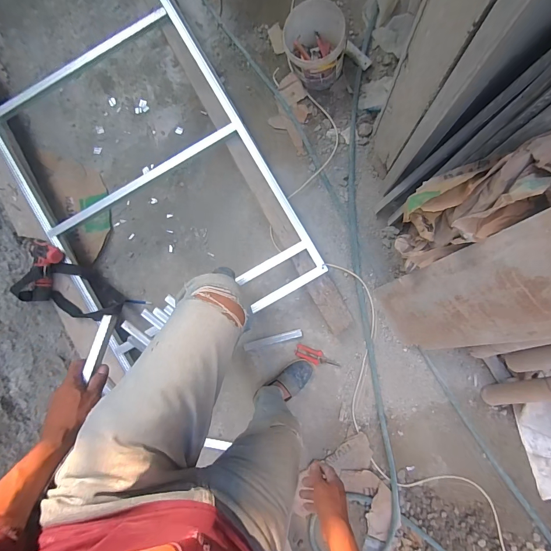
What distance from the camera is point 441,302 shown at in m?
0.882

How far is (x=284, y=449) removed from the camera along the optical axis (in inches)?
27.10

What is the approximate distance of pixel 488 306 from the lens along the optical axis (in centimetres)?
74.7

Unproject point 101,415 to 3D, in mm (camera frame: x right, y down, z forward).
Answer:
(-226, 183, 434)

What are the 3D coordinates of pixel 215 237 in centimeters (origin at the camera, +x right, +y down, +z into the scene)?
(-24.4, -15.6, 135.9)

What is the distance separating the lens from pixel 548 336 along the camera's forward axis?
656mm

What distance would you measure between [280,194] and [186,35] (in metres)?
0.715

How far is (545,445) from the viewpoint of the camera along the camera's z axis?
41.32 inches

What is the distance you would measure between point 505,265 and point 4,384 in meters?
1.370

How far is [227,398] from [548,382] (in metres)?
1.032

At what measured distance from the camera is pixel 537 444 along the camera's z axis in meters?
1.057

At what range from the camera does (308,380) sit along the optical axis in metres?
1.214

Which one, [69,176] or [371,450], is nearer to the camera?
[371,450]

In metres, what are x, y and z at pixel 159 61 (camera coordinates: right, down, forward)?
(-0.522, -0.968, 1.528)

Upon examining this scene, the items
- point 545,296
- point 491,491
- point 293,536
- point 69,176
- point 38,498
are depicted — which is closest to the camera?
point 38,498

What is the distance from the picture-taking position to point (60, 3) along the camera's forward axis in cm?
164.7

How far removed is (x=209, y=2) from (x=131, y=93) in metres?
0.549

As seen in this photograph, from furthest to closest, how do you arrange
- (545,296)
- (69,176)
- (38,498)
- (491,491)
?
(69,176), (491,491), (545,296), (38,498)

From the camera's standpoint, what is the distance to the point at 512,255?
0.665 metres

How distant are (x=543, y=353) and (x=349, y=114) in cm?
101.0

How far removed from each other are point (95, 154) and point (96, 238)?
14.94 inches

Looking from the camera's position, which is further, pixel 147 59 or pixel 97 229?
pixel 147 59

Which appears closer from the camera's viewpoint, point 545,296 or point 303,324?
point 545,296
